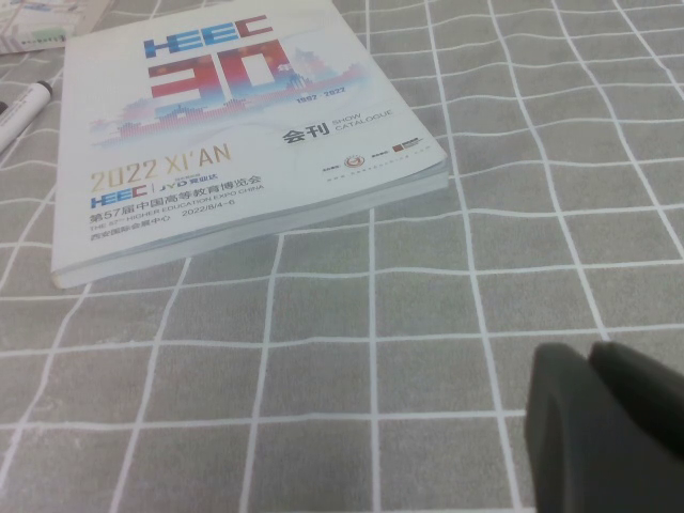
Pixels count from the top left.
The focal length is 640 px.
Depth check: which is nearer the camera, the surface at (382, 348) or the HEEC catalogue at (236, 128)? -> The surface at (382, 348).
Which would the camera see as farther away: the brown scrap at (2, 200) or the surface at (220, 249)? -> Not in frame.
